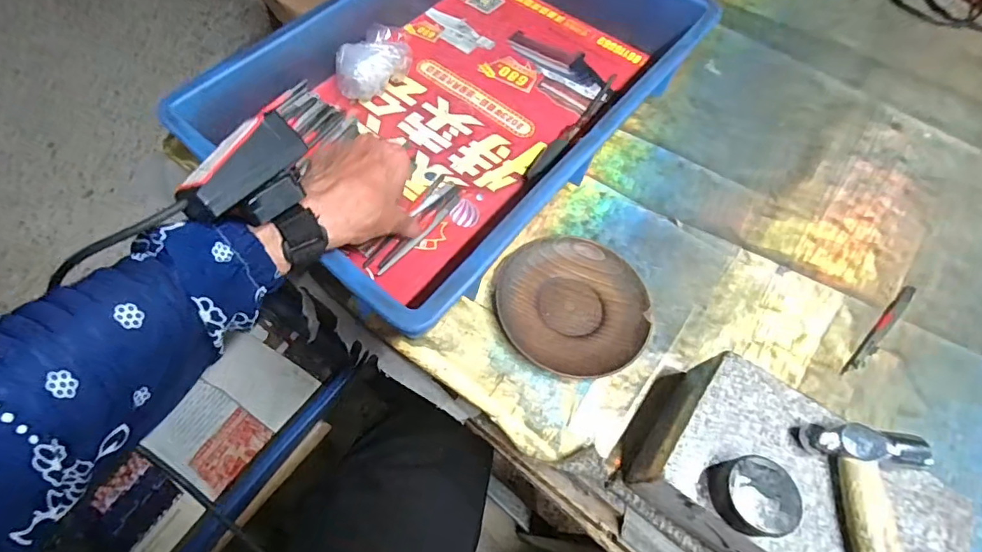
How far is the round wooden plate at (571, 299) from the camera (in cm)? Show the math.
Opposite edges: (493, 307), (650, 307)
True span ≈ 12.4 cm
Apparent span = 650 - 493 = 157 px
Focal length ≈ 510 px
Distance from the camera = focal length × true span / apparent span = 510 × 12.4 / 157 = 40.3 cm
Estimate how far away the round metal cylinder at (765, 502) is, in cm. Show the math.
Opposite edges: (707, 494), (801, 495)
True span ≈ 5.0 cm
Apparent span = √((801 - 707)² + (495 - 494)²) = 94 px
Distance from the camera = focal length × true span / apparent span = 510 × 5.0 / 94 = 27.1 cm
